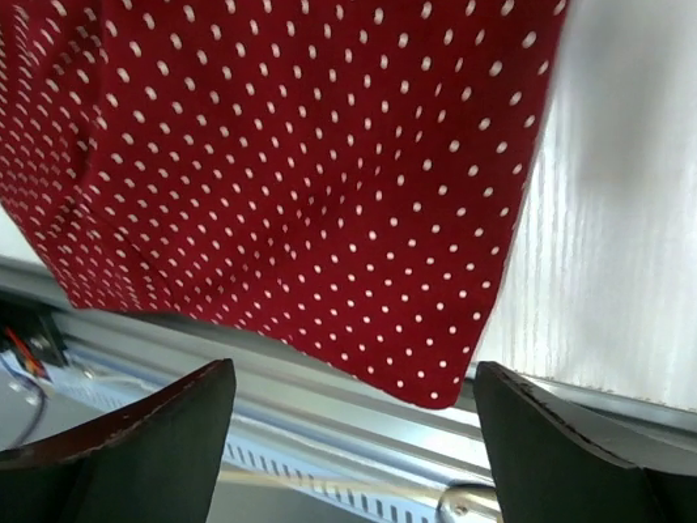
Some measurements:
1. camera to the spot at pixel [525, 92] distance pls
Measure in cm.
16.9 centimetres.
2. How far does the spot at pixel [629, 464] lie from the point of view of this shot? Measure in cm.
7.0 centimetres.
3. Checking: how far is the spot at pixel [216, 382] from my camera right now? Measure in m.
0.130 metres.
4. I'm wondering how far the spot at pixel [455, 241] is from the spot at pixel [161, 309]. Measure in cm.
21.1 centimetres.
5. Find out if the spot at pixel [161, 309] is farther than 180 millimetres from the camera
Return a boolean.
True
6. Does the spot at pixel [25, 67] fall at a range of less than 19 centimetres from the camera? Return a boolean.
False
